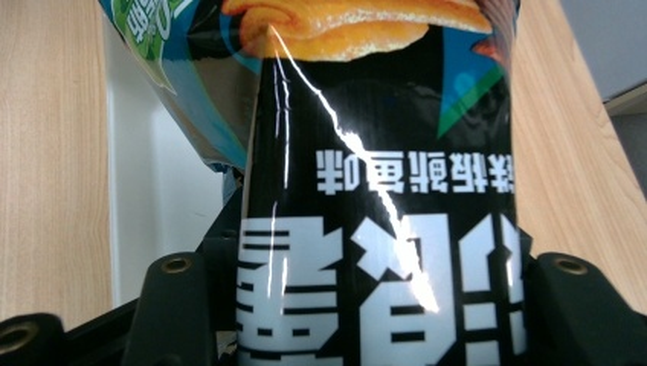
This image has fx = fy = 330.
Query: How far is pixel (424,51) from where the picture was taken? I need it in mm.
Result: About 62 mm.
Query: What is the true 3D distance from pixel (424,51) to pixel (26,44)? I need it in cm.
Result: About 28.0 cm.
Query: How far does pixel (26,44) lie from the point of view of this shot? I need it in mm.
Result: About 223 mm.
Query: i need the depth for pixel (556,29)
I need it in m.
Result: About 0.375 m.
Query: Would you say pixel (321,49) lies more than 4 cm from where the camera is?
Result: Yep.
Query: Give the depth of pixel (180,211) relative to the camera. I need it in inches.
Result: About 8.6 in.
